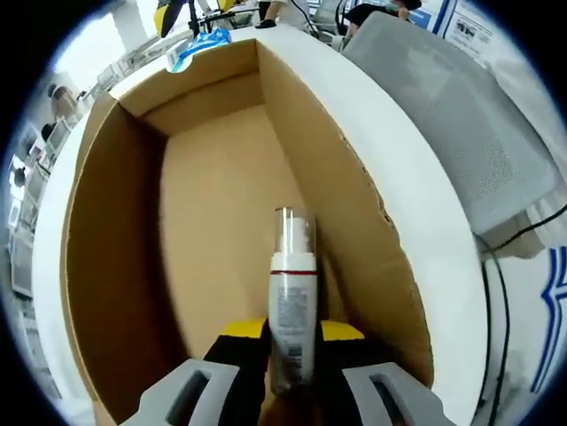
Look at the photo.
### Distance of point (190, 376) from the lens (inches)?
It's about 1.8in away.

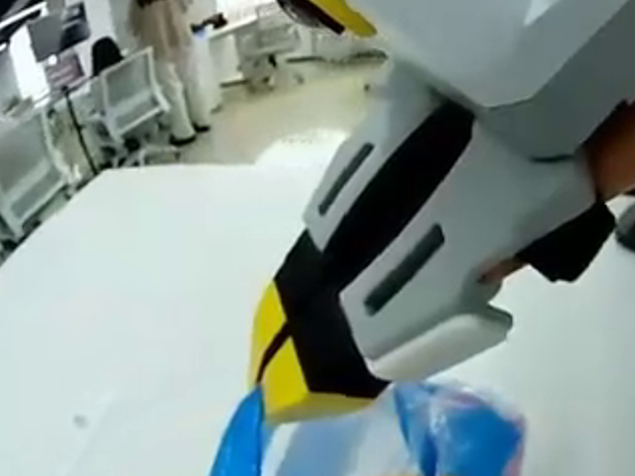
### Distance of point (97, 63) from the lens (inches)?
It's about 93.6in away.

